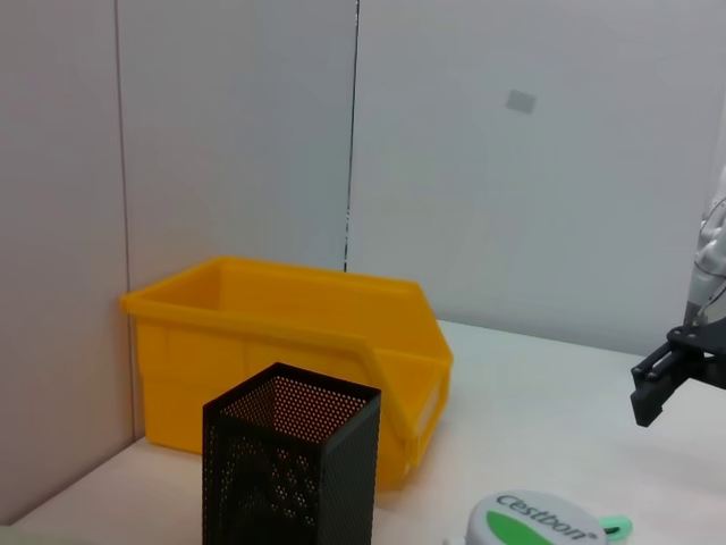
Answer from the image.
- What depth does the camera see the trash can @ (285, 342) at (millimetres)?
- Around 457 millimetres
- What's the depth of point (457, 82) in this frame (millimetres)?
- Around 793 millimetres
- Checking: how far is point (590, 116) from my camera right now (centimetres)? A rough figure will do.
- Around 76 centimetres
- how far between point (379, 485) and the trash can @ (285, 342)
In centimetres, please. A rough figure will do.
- Around 13 centimetres
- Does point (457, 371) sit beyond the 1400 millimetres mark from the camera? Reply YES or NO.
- NO
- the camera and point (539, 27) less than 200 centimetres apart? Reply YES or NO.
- YES
